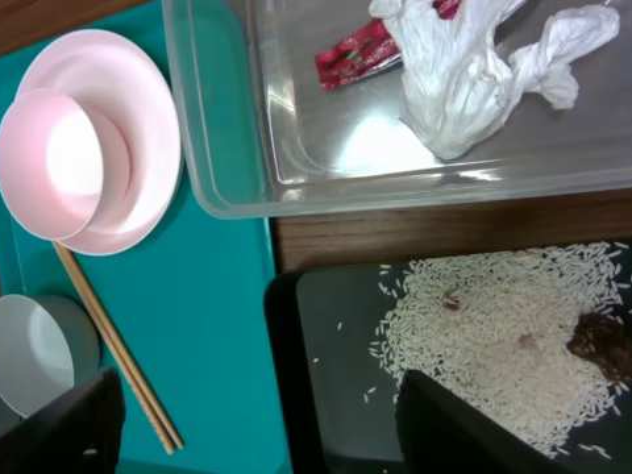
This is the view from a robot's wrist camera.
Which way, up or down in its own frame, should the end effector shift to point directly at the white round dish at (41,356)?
In the tool frame, pointing straight at the white round dish at (41,356) requires the gripper to move down.
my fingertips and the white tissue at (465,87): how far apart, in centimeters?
I'd put it at 19.8 cm.
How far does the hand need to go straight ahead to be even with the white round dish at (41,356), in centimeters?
Approx. 27.0 cm.
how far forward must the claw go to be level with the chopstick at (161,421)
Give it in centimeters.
The chopstick at (161,421): 21.1 cm.
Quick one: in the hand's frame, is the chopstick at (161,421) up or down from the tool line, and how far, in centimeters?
The up/down move of the end effector in its own frame that lines it up with the chopstick at (161,421) is 24.7 cm down.
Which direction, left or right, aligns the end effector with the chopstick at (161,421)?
I'd say left.
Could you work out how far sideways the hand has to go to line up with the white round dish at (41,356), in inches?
For the white round dish at (41,356): 8.8 in to the left.
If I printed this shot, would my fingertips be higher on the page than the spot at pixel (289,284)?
No.
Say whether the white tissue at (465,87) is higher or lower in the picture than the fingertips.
In the picture, the white tissue at (465,87) appears higher than the fingertips.
